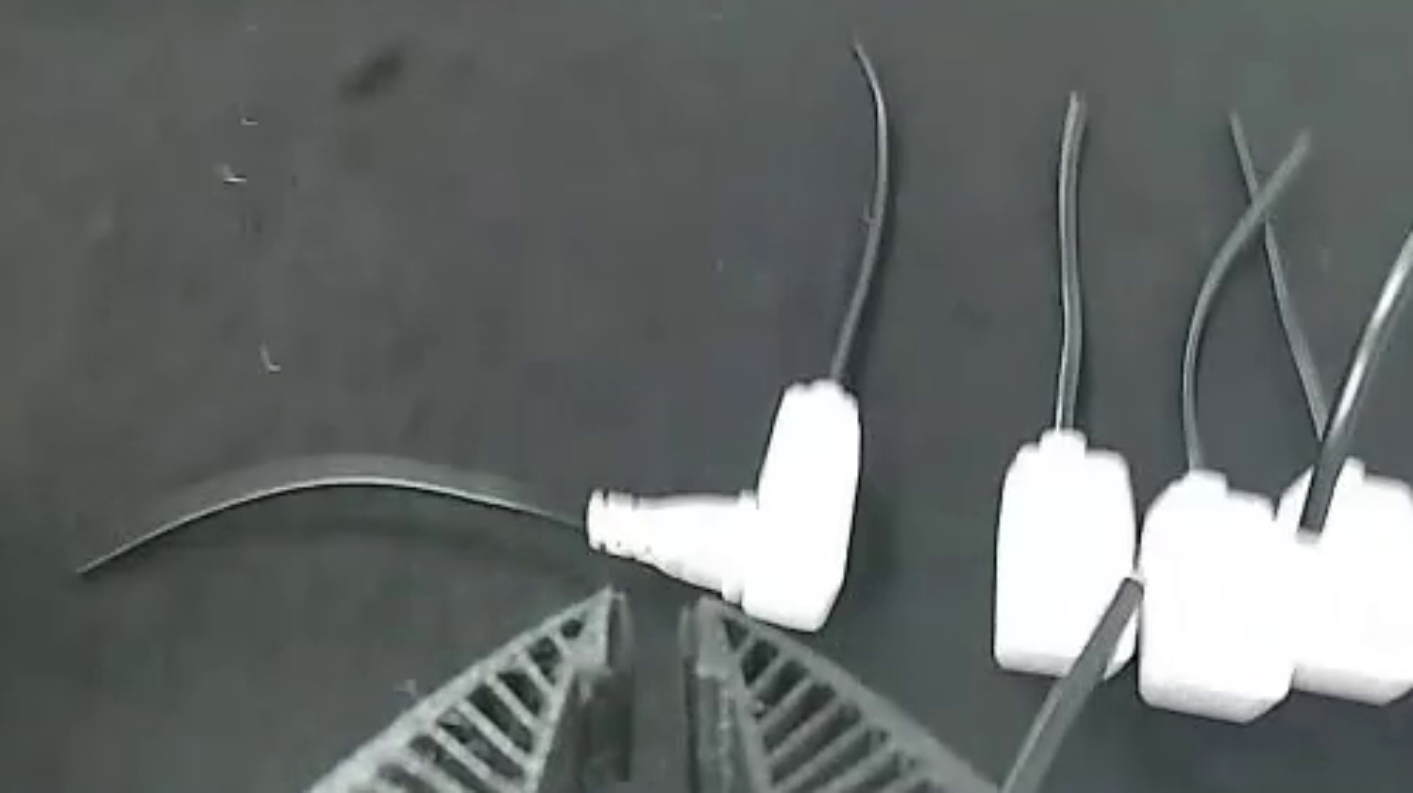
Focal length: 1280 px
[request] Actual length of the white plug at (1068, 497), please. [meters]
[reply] Approximately 0.062 m.
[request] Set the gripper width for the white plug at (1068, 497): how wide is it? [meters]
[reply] Around 0.031 m across.
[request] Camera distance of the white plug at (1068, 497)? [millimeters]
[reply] Approximately 308 mm.
